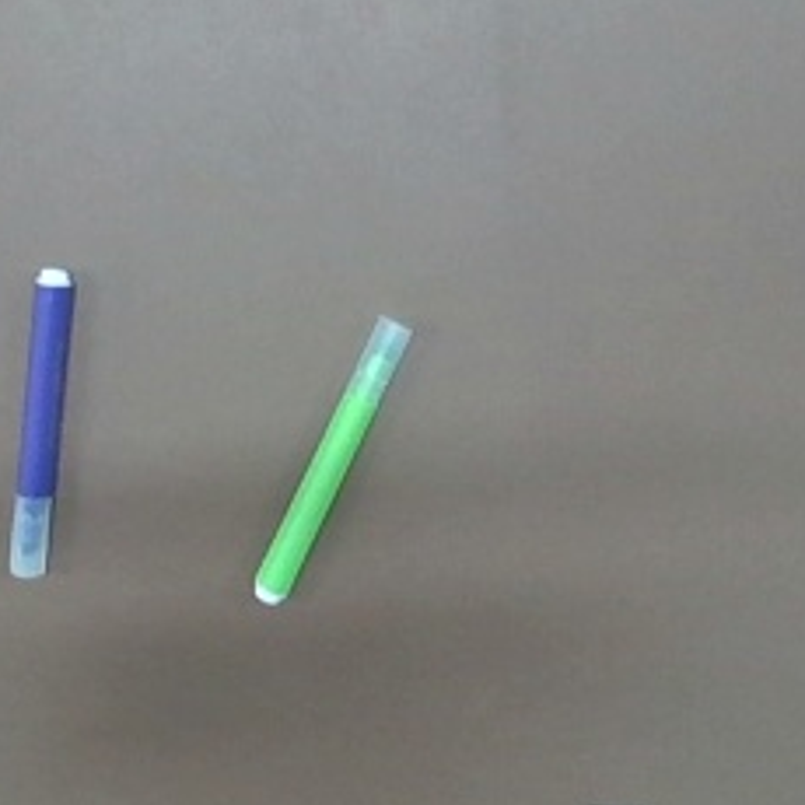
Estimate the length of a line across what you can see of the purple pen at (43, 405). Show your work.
Physical size ≈ 13.3 cm
Opposite edges: (28, 576), (56, 270)
Apparent size = √((56 - 28)² + (576 - 270)²) = 307 px
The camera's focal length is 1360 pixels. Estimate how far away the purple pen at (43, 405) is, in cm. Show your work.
Depth = focal length × physical size / apparent size = 1360 × 13.3 / 307 = 58.9 cm
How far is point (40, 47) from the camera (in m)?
0.559
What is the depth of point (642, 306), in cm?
56.7
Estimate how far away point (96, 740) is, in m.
0.594
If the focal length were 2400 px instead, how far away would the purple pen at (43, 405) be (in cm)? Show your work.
Depth = focal length × physical size / apparent size = 2400 × 13.3 / 307 = 104.0 cm
